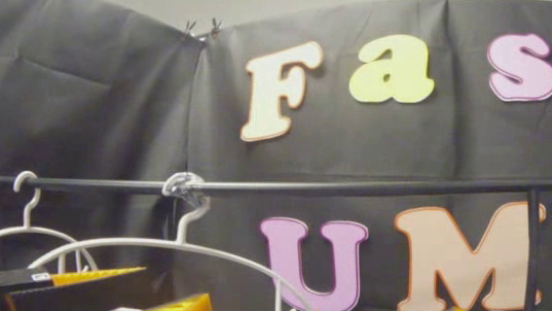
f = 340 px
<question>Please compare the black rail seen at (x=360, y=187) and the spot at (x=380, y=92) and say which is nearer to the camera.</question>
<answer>the black rail seen at (x=360, y=187)</answer>
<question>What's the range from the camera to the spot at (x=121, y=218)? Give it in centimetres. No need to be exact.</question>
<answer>89 cm</answer>
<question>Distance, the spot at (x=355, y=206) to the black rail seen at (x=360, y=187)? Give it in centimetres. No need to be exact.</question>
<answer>40 cm</answer>
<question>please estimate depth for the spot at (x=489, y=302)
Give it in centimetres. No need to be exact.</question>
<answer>54 cm</answer>
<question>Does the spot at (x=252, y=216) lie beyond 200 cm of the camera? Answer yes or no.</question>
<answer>no</answer>
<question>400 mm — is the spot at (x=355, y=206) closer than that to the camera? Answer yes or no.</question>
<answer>no</answer>
